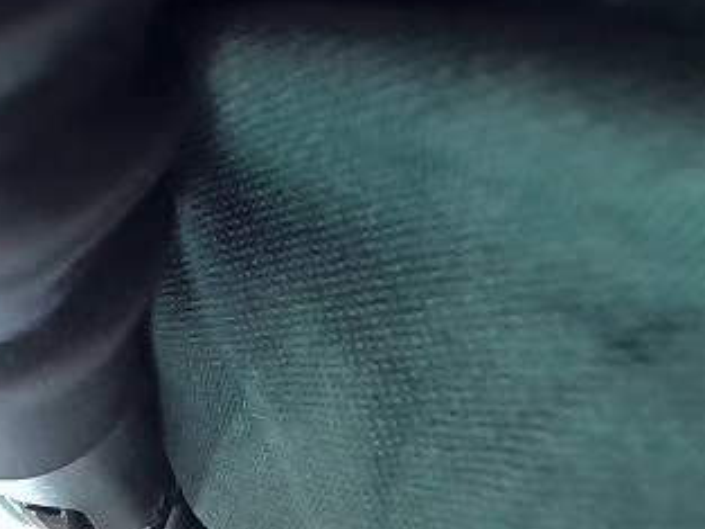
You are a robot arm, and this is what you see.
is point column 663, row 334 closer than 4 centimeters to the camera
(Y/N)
N
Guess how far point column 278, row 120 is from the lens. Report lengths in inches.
2.7 inches
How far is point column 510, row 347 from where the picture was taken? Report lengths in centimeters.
7.4 centimeters
